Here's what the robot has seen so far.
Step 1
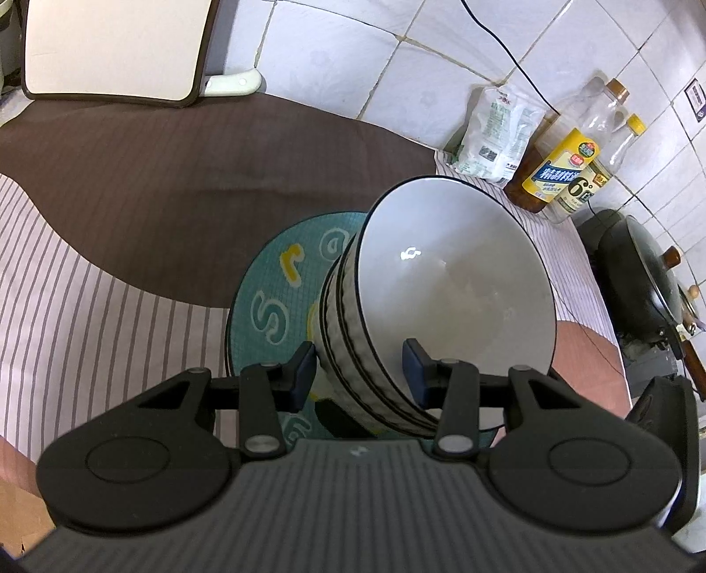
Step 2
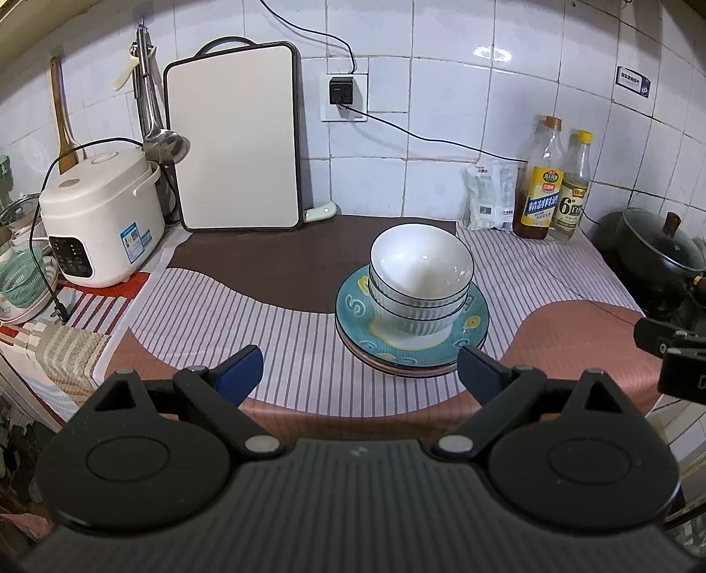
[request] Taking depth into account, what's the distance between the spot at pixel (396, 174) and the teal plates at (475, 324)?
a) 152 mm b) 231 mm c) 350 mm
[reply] c
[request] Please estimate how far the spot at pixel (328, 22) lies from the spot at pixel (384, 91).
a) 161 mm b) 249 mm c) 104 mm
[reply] a
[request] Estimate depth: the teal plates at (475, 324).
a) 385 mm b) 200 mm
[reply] a
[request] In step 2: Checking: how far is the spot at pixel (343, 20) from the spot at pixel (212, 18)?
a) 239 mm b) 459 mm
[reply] a
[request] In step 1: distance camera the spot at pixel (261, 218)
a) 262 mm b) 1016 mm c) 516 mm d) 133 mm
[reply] a
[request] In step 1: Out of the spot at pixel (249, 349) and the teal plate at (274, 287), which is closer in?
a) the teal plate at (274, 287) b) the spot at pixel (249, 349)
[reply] b
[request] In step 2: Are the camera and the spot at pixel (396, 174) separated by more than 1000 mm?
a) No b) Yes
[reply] a
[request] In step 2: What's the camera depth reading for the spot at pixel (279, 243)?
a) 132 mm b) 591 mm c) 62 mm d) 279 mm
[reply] b
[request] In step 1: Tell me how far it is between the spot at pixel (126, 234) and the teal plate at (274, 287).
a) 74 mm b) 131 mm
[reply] b
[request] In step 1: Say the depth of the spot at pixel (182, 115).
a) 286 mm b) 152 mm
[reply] a
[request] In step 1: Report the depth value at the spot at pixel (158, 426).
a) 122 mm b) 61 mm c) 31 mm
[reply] b
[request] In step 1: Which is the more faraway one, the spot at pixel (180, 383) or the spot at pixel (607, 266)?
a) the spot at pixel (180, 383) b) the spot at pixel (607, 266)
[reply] b
